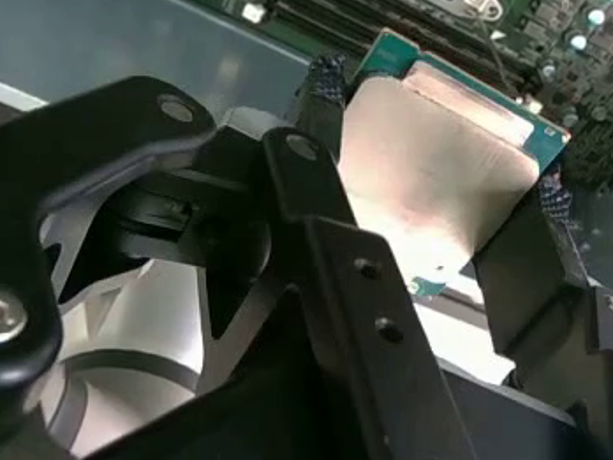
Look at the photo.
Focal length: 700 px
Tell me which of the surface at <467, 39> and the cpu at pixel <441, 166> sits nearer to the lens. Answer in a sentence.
Of the surface at <467, 39> and the cpu at pixel <441, 166>, nearest the camera position is the cpu at pixel <441, 166>.
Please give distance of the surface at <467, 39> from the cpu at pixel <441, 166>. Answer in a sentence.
The distance from the surface at <467, 39> to the cpu at pixel <441, 166> is 227 mm.
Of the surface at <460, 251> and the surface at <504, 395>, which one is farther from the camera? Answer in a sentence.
Comparing how far the surface at <504, 395> and the surface at <460, 251> are from the camera, the farther is the surface at <460, 251>.
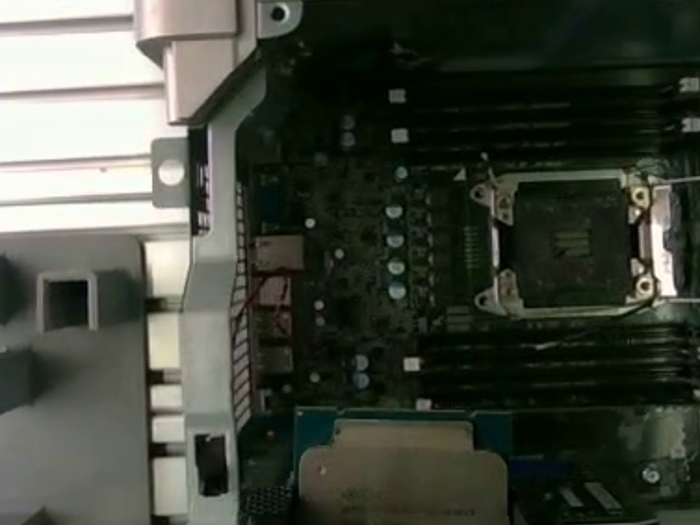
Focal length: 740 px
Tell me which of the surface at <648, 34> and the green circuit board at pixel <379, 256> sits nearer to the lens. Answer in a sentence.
Of the surface at <648, 34> and the green circuit board at pixel <379, 256>, nearest the camera position is the surface at <648, 34>.
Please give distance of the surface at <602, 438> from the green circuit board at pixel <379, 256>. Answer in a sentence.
The distance from the surface at <602, 438> to the green circuit board at pixel <379, 256> is 149 mm.
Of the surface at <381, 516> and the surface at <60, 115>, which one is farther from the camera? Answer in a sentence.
Comparing how far the surface at <60, 115> and the surface at <381, 516> are from the camera, the farther is the surface at <60, 115>.
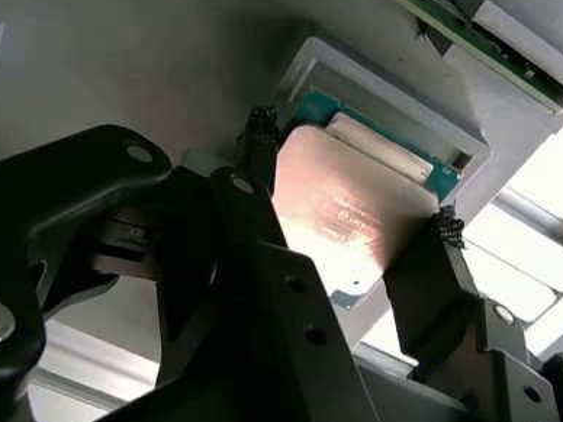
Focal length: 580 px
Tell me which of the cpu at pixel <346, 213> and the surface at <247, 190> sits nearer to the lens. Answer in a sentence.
Of the cpu at pixel <346, 213> and the surface at <247, 190>, nearest the camera position is the surface at <247, 190>.
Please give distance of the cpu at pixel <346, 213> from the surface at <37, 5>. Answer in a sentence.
The distance from the cpu at pixel <346, 213> to the surface at <37, 5> is 94 mm.
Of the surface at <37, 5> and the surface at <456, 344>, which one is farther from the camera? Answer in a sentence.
Comparing how far the surface at <456, 344> and the surface at <37, 5> are from the camera, the farther is the surface at <37, 5>.
